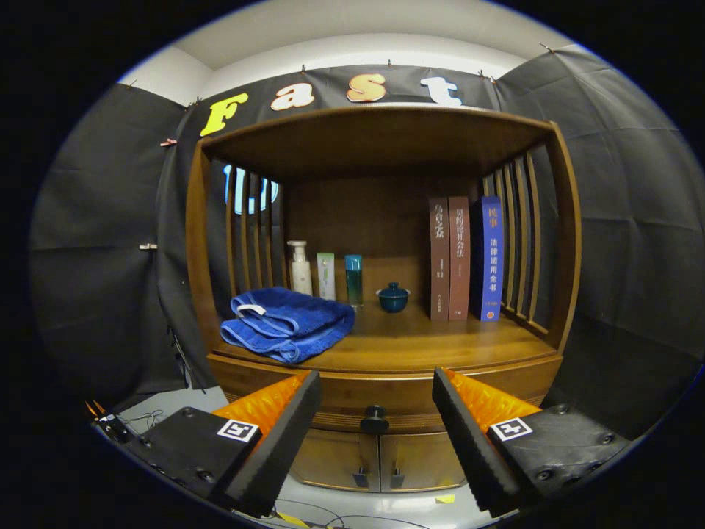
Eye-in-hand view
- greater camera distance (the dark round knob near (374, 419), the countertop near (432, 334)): the countertop
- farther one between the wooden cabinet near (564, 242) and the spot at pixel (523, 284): the spot at pixel (523, 284)
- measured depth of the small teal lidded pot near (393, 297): 482 mm
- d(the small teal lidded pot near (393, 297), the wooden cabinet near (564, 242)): 342 mm
